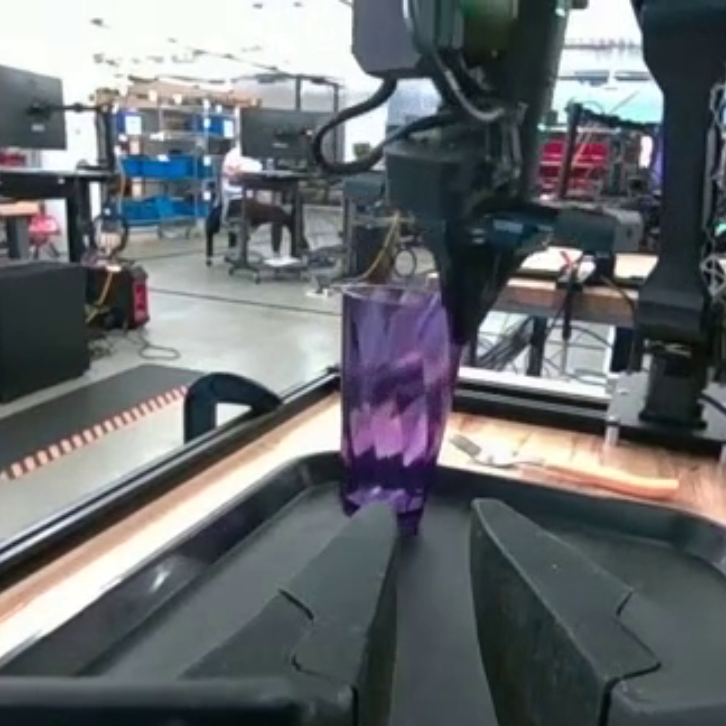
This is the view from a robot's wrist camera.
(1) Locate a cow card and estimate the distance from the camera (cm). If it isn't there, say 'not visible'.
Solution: not visible
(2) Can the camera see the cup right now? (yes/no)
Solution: yes
